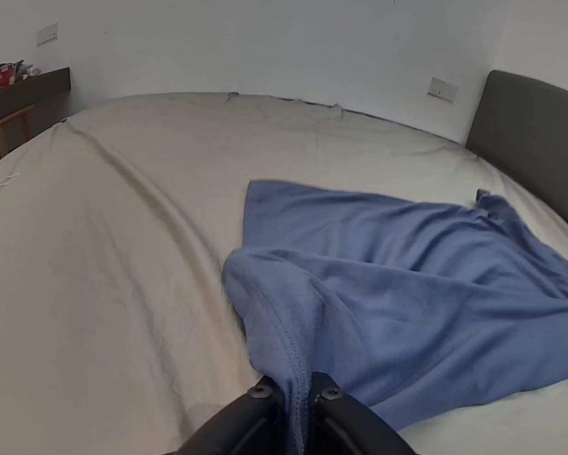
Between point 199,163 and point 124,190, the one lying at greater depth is point 199,163.
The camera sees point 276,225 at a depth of 30.7 centimeters.
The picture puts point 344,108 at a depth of 121.0 centimeters.
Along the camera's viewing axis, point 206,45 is 103.6 centimeters out.
